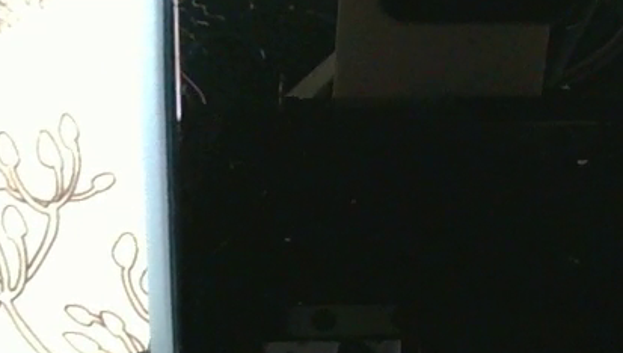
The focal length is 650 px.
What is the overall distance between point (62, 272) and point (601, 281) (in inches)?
2.91

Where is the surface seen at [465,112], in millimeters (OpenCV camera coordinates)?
(18, -8, 75)

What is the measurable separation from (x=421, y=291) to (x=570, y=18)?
3.8cm

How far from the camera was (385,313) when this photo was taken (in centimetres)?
8.4

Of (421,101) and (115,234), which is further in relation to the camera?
(115,234)

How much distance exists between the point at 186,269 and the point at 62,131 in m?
0.024

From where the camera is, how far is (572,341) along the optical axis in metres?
0.081

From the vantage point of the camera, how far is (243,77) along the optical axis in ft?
0.261

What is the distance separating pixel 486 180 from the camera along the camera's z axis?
7.6 centimetres

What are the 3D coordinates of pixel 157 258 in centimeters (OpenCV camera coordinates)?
(-2.1, 1.1, 9.5)

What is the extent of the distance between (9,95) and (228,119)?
1.17 inches

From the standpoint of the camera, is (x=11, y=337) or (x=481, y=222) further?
(x=11, y=337)

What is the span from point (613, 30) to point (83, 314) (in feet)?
0.271

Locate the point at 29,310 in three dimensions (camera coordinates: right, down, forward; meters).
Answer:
(-0.040, 0.019, 0.103)

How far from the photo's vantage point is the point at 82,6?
0.084 metres

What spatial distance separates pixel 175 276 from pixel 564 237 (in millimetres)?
50

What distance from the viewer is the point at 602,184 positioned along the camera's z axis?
0.244 feet

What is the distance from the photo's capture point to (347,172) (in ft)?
0.261

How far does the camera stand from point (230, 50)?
79 millimetres

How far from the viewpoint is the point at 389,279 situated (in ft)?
0.271
